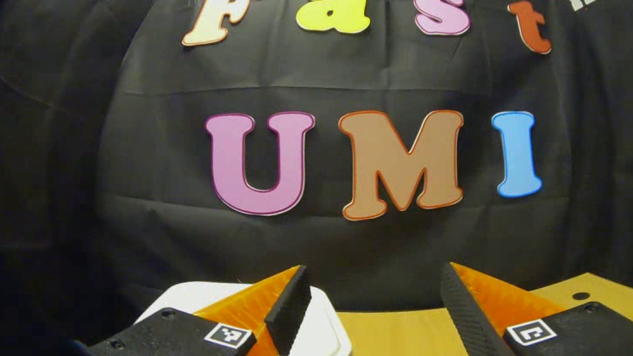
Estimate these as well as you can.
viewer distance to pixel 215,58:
740 mm.
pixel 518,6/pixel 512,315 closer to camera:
Pixel 512,315.
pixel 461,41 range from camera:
639 mm.
